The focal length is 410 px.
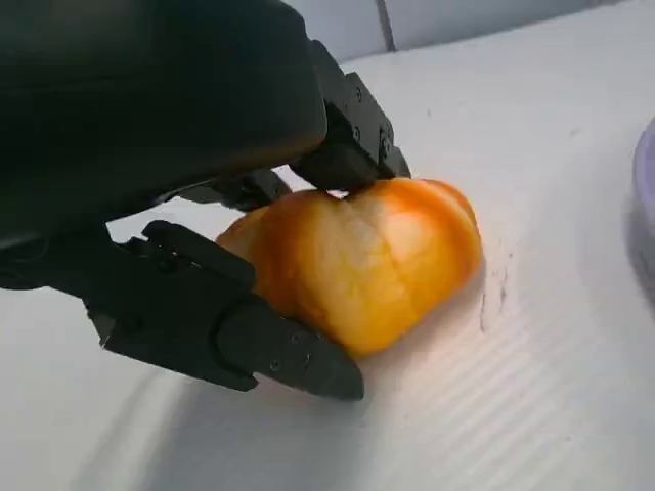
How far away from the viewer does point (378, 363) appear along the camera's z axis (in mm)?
150

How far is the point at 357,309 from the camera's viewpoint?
4.90 inches

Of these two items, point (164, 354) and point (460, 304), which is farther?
point (460, 304)

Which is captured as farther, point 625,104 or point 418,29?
point 418,29

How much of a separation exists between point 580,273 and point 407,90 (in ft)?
0.80

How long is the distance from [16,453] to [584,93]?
355mm

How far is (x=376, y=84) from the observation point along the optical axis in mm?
382

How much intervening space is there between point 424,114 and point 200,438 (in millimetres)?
255

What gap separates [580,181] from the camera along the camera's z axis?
0.622 feet

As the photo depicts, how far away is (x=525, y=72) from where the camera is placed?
11.61 inches

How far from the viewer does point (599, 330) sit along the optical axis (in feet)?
0.44

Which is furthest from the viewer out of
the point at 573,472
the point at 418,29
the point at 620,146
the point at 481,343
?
the point at 418,29

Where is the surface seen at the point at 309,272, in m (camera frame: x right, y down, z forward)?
(-0.007, 0.008, 0.121)

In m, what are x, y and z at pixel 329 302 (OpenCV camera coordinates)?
(-0.001, 0.017, 0.122)

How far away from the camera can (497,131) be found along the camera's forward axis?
0.808ft

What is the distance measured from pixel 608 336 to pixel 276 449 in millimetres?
117

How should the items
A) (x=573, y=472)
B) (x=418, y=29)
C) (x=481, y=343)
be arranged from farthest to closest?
(x=418, y=29)
(x=481, y=343)
(x=573, y=472)

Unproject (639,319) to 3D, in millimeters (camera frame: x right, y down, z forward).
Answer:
(101, 24, 131)

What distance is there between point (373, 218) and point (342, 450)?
77 mm

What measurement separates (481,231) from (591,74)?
0.545 ft

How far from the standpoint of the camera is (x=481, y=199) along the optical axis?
0.20 meters

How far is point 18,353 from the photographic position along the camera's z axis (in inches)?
9.17

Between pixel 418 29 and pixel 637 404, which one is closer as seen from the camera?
pixel 637 404
